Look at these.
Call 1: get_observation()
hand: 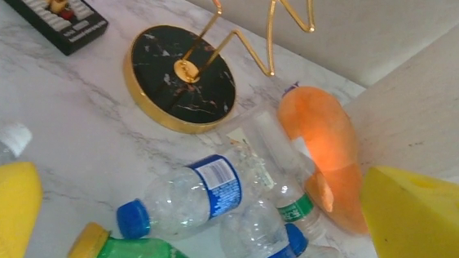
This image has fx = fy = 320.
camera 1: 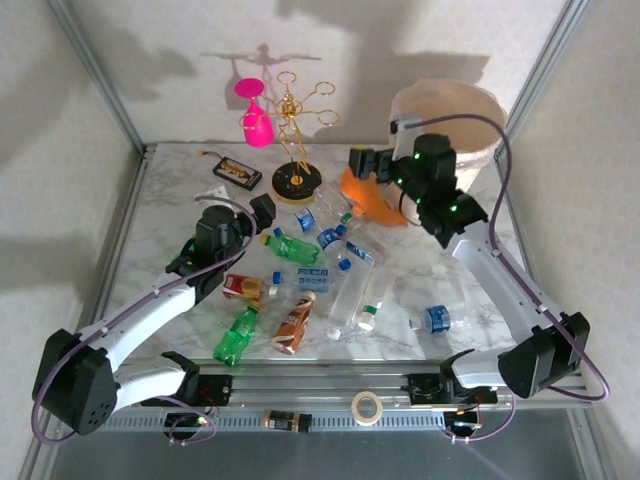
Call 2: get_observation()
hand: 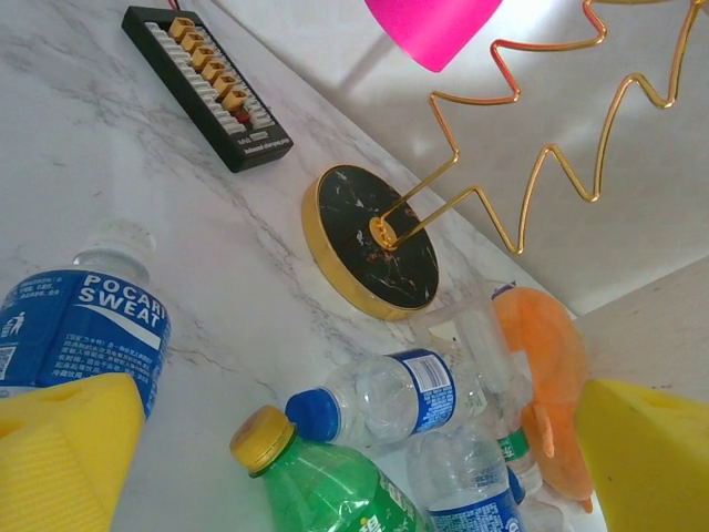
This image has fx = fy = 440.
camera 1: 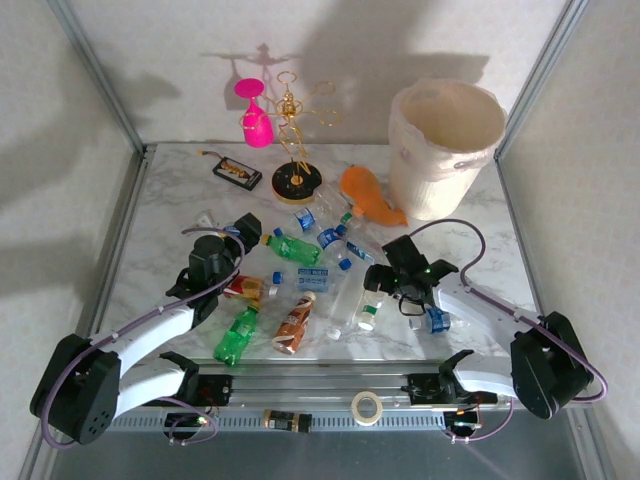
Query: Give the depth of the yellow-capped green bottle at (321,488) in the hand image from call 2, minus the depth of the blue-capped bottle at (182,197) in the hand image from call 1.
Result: -2.9 inches
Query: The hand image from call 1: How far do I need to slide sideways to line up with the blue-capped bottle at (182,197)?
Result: 0.6 inches to the left
